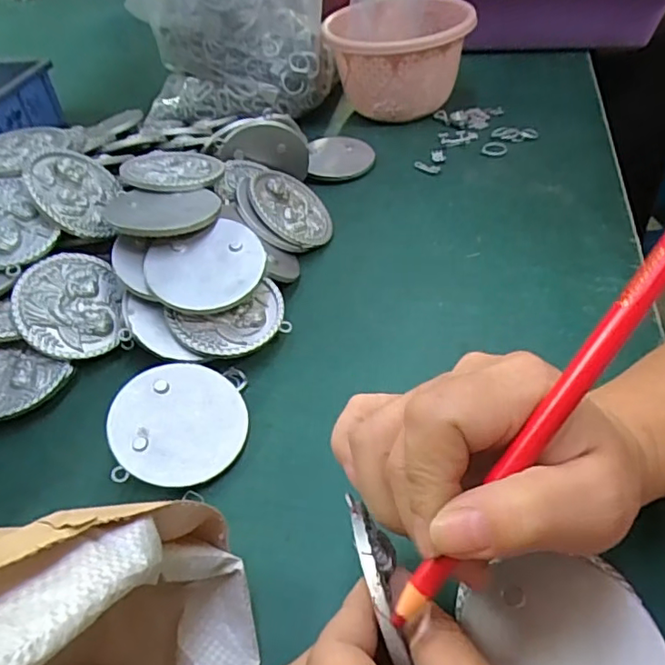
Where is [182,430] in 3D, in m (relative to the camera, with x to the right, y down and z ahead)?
(-0.084, 0.054, 0.319)

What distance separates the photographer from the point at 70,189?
399mm

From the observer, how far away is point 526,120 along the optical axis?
0.55 m

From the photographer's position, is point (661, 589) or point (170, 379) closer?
point (661, 589)

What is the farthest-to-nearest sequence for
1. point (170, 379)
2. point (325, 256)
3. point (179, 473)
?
point (325, 256) → point (170, 379) → point (179, 473)

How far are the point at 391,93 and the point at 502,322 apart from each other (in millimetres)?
302

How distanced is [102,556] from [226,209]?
12.35 inches

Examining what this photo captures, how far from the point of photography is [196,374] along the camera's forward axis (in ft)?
1.12

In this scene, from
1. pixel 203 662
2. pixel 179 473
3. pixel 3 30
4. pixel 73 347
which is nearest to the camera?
pixel 203 662

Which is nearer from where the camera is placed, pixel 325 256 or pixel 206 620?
pixel 206 620

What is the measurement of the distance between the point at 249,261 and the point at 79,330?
0.397 feet

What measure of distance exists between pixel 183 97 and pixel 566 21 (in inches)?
16.12

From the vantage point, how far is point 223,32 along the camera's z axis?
56.6 centimetres

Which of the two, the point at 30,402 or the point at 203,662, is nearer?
the point at 203,662

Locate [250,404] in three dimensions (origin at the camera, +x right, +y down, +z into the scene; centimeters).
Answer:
(-4.9, 4.3, 34.3)

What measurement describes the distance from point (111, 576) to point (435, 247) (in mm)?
340

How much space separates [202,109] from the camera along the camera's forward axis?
60.4 cm

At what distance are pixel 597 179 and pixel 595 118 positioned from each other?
0.10m

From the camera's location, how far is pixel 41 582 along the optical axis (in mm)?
151

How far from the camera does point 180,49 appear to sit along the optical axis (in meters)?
0.58

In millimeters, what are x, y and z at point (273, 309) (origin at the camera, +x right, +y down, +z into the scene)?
(-38, -15, 376)

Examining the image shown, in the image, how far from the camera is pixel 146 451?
1.005 feet

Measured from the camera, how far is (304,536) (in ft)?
0.93
